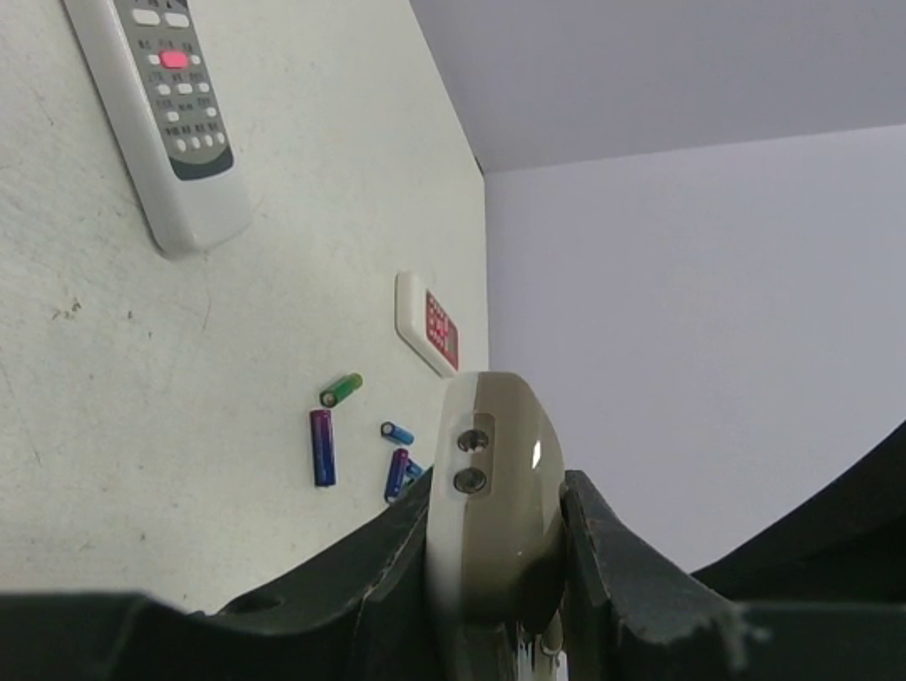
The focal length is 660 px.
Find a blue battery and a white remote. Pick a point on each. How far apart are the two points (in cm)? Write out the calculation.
Blue battery: at (321, 417), depth ≈ 36.5 cm
White remote: at (142, 52), depth ≈ 22.8 cm
Offset across the image ≈ 13.2 cm
Depth offset = 36.5 - 22.8 = 13.7 cm
Straight-line distance = sqrt(offset across the image^2 + depth offset^2) = sqrt(13.2^2 + 13.7^2) = 19.0 cm
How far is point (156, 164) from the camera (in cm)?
23.5
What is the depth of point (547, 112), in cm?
80.8
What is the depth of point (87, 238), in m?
0.218
